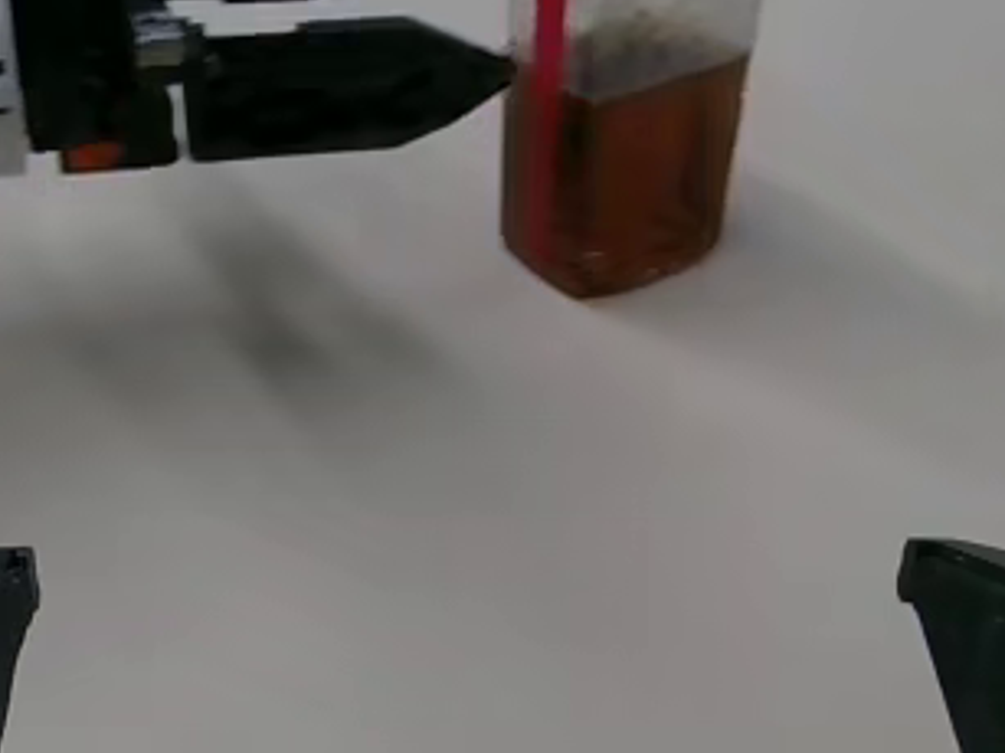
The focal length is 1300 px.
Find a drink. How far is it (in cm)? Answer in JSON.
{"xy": [626, 201], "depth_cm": 33.7}
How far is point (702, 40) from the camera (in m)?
0.320
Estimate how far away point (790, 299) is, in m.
0.349
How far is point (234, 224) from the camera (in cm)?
39.2
